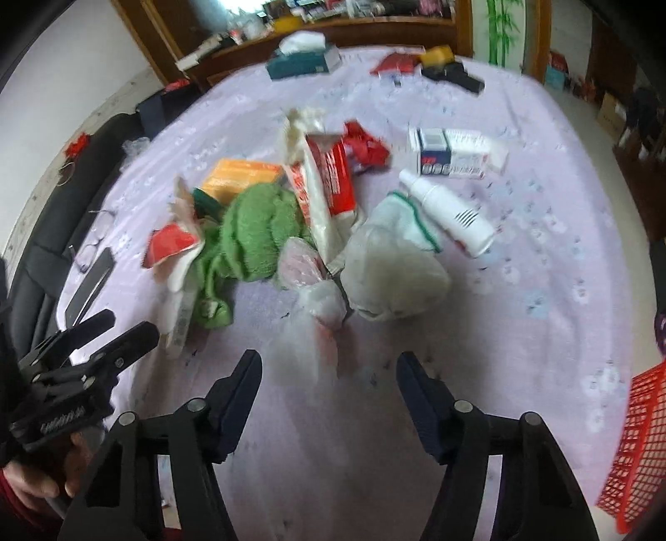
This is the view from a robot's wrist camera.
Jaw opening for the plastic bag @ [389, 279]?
~6.0 cm.
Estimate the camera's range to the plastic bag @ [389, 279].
~13.4 cm.
